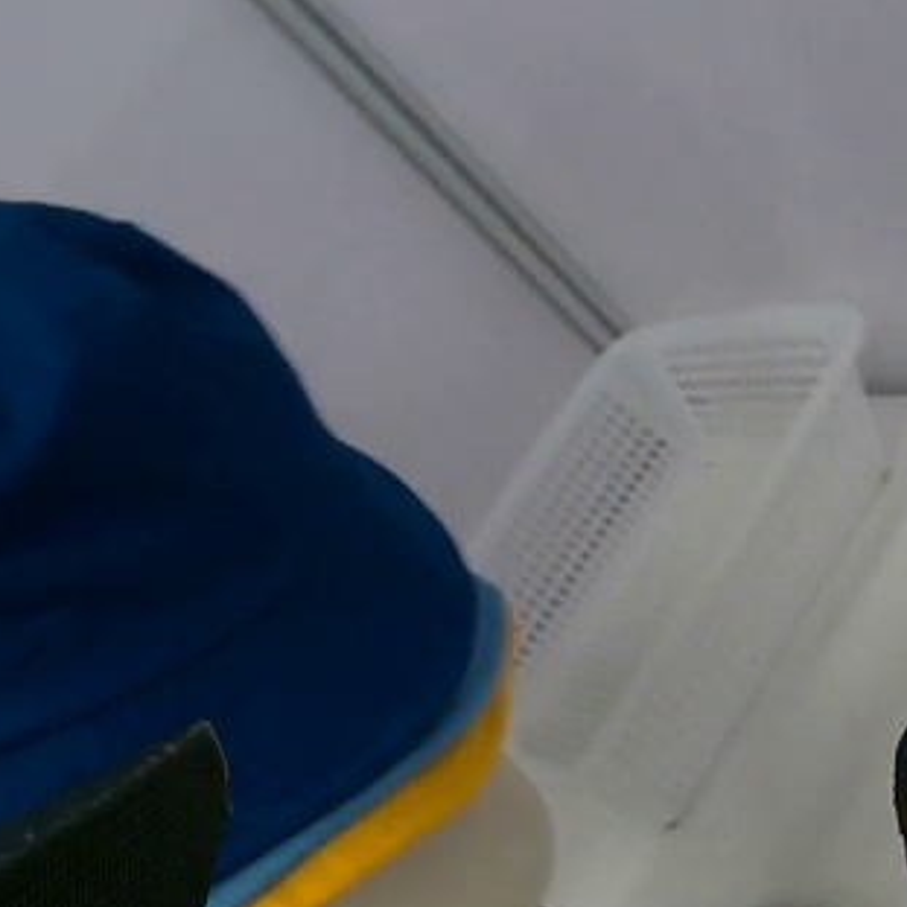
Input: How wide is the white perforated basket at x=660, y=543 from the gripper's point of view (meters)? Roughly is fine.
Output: 0.35 meters
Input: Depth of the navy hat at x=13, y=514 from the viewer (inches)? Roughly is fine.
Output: 10 inches
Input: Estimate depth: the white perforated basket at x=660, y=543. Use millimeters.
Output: 842 millimeters
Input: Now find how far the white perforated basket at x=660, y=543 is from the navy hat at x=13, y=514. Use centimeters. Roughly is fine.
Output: 62 centimeters
